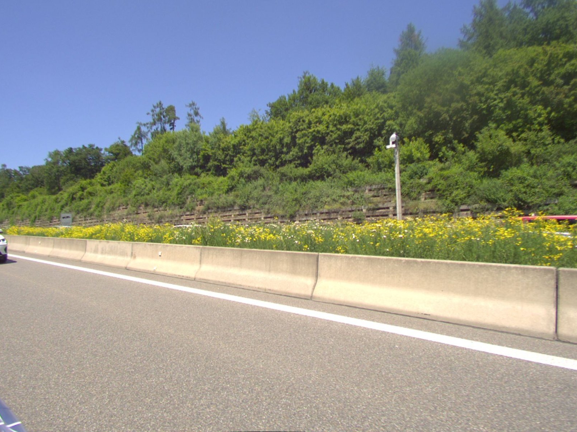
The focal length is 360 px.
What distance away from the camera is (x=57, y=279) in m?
9.37

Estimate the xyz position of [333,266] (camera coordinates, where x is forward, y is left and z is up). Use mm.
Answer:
(6455, -781, -873)

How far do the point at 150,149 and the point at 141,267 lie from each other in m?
55.9

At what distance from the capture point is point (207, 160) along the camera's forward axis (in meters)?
57.2

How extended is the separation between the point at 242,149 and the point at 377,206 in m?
23.9

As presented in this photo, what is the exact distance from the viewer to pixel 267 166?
45.7 m

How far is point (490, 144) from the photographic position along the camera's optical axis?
2631cm

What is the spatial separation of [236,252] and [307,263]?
6.39 ft

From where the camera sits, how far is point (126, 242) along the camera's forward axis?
1259 cm

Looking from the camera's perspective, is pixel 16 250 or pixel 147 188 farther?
pixel 147 188

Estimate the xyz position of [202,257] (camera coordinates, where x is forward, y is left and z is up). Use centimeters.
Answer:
(886, 216, -101)

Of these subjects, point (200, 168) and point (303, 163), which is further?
point (200, 168)

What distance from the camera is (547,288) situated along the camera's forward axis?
15.0 ft

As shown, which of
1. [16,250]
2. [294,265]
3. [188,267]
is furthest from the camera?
[16,250]

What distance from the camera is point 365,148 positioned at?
38756 mm

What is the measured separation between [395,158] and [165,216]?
3285cm

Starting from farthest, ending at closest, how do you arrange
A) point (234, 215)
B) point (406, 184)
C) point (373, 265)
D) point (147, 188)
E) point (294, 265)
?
1. point (147, 188)
2. point (234, 215)
3. point (406, 184)
4. point (294, 265)
5. point (373, 265)

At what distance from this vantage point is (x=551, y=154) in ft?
82.9

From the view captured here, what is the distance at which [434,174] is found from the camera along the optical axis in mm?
28705

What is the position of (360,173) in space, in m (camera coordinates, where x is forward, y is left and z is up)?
(33.25, -6.51, 3.76)

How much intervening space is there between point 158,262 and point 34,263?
710cm

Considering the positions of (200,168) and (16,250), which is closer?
(16,250)

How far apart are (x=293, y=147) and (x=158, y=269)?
3647 centimetres
